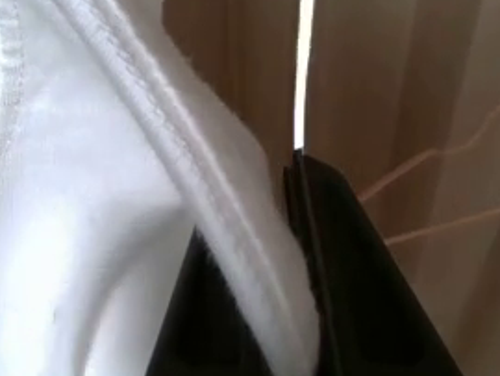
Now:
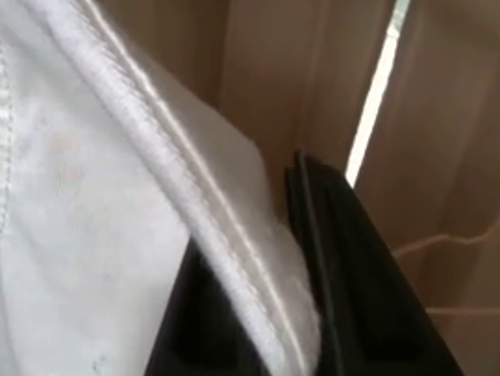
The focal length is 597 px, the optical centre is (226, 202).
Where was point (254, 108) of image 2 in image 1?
[180, 32]
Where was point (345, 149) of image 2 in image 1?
[286, 54]
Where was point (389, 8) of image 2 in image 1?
out of view
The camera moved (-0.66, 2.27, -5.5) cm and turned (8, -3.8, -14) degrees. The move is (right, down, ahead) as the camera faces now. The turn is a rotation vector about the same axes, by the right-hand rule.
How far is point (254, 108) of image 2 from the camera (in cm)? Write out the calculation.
Same point in image 1: (180, 32)
Lens distortion: small
Corrected for the turn = (180, 32) rotated by (-8, 3.8, 14) degrees = (251, 117)
Shift in y = 117 - 108 = 9 px, too small to triangulate
Estimated depth ≈ 97.6 cm
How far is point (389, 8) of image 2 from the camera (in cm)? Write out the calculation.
Same point in image 1: out of view, so can't triangulate
Estimated depth ≈ 74.0 cm
